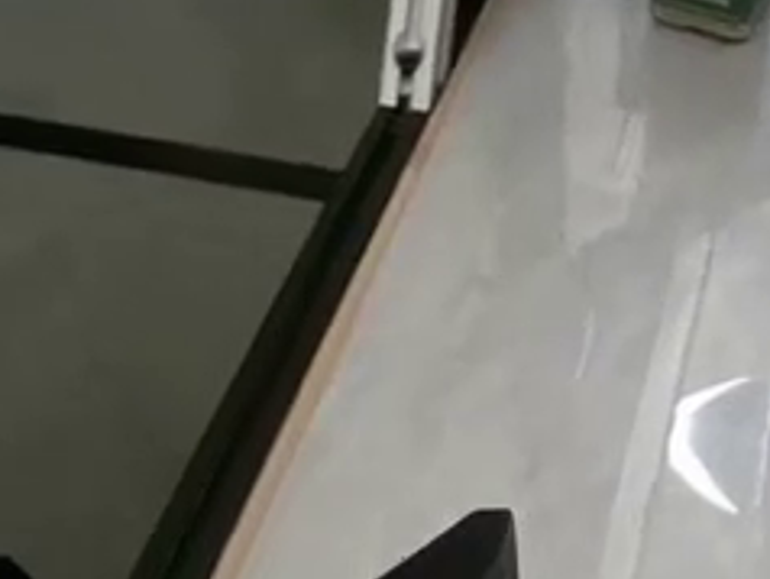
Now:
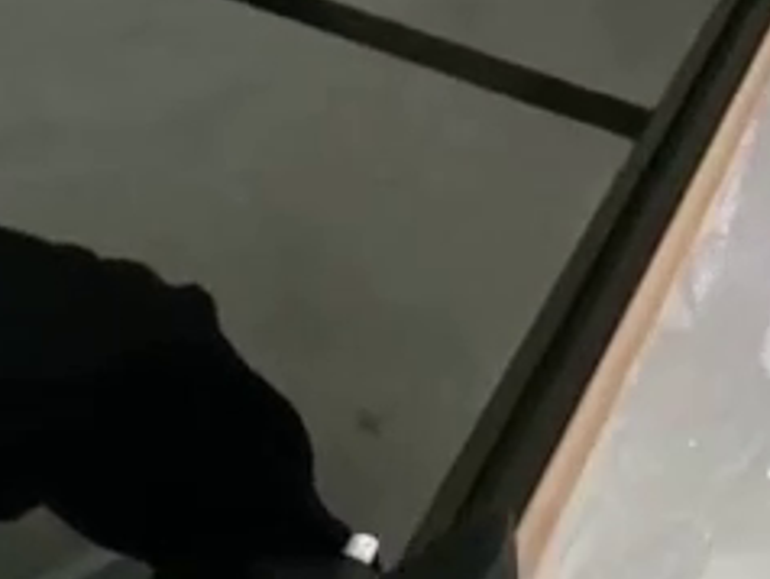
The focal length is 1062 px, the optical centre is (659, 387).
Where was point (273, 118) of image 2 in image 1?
[101, 265]
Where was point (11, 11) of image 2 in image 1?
out of view
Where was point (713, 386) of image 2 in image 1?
[334, 562]
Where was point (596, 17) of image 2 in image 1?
hidden
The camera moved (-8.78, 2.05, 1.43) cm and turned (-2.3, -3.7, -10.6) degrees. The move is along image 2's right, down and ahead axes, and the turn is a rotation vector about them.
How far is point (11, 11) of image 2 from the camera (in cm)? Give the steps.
Match in image 1: out of view, so can't triangulate
Depth by eye ≈ 154.8 cm
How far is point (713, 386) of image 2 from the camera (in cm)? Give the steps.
Match in image 1: (334, 562)
Lens distortion: small
Corrected for the turn = (334, 562) rotated by (2.3, 3.7, 10.6) degrees = (387, 461)
Disparity in x = 387 − 713 = -326 px
Pixels from centre = 387 − 659 = -272 px
Depth = (focal length × move right − pixels from centre × move ahead) / disparity = (1062 × (-8.78) − (-272) × 1.43) / (-326) = (-9324.36 − (-388.96)) / (-326) = -8935.4 / (-326) = 27.4 cm
